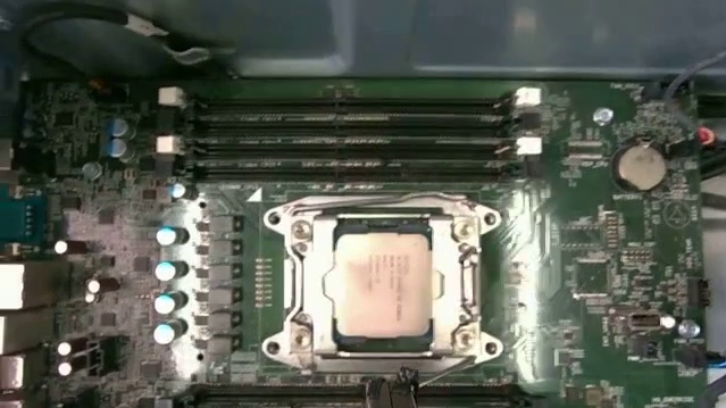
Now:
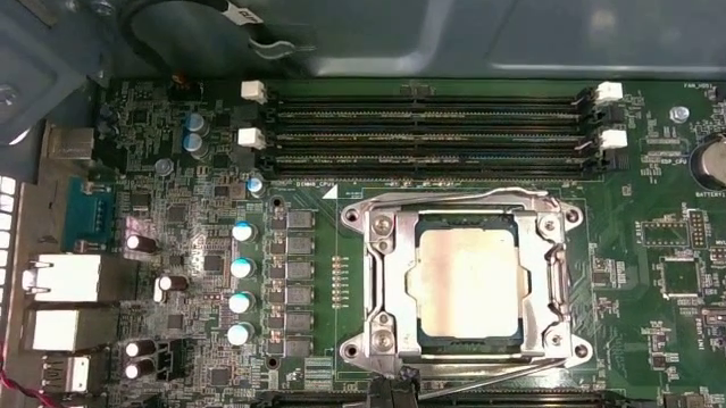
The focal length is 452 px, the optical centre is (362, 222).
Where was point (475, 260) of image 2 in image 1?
[390, 264]
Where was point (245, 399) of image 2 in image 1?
[174, 392]
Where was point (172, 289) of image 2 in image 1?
[103, 290]
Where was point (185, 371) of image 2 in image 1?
[119, 365]
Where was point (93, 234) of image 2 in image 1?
[24, 238]
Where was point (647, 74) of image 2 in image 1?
[573, 74]
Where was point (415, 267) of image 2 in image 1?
[332, 270]
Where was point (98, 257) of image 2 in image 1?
[21, 266]
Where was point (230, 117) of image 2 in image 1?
[156, 120]
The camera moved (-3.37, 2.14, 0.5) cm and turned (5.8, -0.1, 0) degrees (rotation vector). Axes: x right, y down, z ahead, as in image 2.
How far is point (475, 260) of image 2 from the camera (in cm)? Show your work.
In image 1: (390, 264)
Lens distortion: small
With the camera's turn undone = (390, 264) rotated by (-5.8, 0.1, 0) degrees = (391, 311)
Shift in x = 391 - 475 = -84 px
Pixels from centre = 391 - 362 = 29 px
Depth = (focal length × move right - pixels from centre × move ahead) / shift = (452 × (-3.37) - 29 × 0.5) / (-84) = (-1523.24 - 14.5) / (-84) = -1537.74 / (-84) = 18.3 cm
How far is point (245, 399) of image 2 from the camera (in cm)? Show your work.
In image 1: (174, 392)
Lens distortion: small
With the camera's turn undone = (174, 392) rotated by (-5.8, 0.1, 0) degrees = (166, 446)
Shift in x = 166 - 245 = -79 px
Pixels from centre = 166 - 362 = -196 px
Depth = (focal length × move right - pixels from centre × move ahead) / shift = (452 × (-3.37) - (-196) × 0.5) / (-79) = (-1523.24 - (-98)) / (-79) = -1425.24 / (-79) = 18.0 cm
